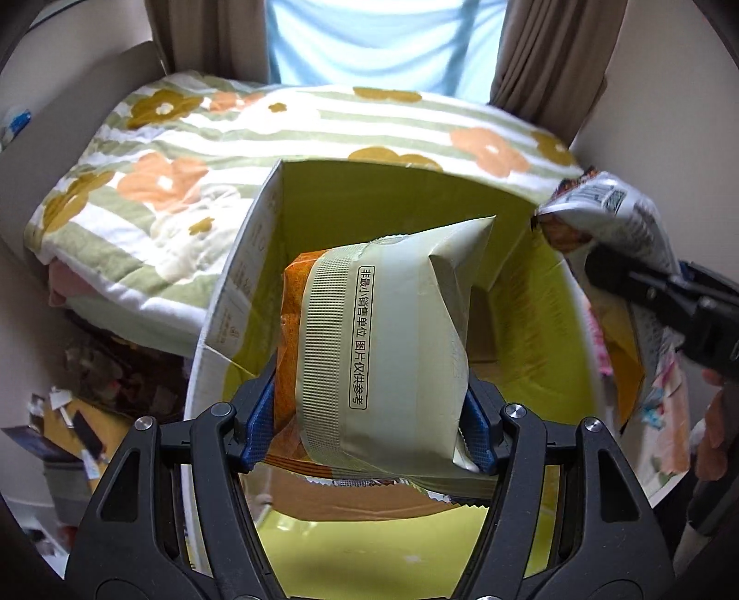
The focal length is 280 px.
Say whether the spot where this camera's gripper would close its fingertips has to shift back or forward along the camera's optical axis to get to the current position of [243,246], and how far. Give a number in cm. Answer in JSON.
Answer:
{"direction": "forward", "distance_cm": 4.2}

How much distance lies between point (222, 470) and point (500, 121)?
126.9 cm

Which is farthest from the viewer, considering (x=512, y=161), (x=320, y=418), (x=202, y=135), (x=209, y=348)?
(x=512, y=161)

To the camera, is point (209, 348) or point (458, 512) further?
point (458, 512)

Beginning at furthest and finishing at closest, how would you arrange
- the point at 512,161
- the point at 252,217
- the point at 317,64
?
the point at 317,64 > the point at 512,161 > the point at 252,217

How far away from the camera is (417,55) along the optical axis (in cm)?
103.5

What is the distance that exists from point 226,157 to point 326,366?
81.8 centimetres

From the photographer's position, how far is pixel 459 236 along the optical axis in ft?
0.307

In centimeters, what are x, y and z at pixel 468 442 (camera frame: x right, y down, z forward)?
(3.0, 4.9, 7.3)

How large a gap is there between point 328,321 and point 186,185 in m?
0.752

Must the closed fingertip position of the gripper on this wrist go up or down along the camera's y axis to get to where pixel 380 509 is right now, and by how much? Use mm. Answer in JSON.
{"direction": "down", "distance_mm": 162}

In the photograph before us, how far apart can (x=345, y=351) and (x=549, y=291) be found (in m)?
0.220

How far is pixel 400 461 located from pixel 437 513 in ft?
0.675

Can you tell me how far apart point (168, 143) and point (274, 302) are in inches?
31.51

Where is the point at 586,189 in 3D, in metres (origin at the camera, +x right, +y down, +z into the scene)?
(0.106, -0.045, 0.103)

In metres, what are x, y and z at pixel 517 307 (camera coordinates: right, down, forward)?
(0.153, 0.026, 0.263)

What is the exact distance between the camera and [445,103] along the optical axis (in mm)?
933

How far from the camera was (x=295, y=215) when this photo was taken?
0.244 metres

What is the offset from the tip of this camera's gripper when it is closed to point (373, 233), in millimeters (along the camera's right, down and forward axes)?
(4, -82, 144)

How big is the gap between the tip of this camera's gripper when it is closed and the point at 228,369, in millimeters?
90

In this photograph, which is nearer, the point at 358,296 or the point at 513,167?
the point at 358,296

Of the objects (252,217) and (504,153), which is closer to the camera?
(252,217)

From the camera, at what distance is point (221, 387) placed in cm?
14.2

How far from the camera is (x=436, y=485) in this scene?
7.1 centimetres

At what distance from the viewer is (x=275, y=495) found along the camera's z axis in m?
0.180

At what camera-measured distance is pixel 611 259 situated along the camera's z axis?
9.3cm

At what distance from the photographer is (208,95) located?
0.820 metres
